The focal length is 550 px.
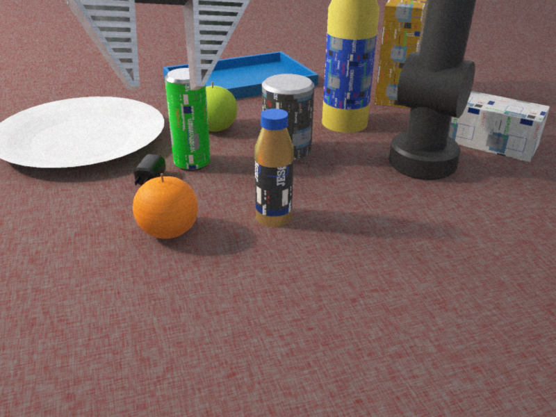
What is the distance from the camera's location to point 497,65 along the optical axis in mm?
1185

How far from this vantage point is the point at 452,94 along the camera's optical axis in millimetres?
692

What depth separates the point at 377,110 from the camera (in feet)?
3.178

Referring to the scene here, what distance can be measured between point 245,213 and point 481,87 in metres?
0.632

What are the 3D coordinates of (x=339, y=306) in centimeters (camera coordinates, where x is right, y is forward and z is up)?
(6.1, 54.7, -9.8)

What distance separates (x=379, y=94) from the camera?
3.219ft

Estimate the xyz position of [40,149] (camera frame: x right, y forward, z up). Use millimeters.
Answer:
(-356, 822, 88)

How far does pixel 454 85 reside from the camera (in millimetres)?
689

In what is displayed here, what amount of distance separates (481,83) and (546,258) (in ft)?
1.874

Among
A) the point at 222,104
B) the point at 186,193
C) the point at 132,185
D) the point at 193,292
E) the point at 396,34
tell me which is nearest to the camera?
the point at 193,292

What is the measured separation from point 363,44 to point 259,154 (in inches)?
12.15

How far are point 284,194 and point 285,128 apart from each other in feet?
0.259

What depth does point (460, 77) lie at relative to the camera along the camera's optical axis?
687 mm

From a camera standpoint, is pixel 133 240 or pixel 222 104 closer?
pixel 133 240

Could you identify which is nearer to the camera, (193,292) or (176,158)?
(193,292)

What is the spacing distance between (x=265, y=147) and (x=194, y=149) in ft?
0.583

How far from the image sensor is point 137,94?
1.026 metres

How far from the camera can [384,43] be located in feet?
3.059

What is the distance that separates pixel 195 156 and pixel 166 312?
0.286 meters

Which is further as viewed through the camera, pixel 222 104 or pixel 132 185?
pixel 222 104

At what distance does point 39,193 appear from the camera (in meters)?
0.724

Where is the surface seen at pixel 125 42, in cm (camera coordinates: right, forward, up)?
(-7.3, 26.2, 7.9)

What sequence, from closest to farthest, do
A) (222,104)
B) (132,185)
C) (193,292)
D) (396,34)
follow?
(193,292) → (132,185) → (222,104) → (396,34)
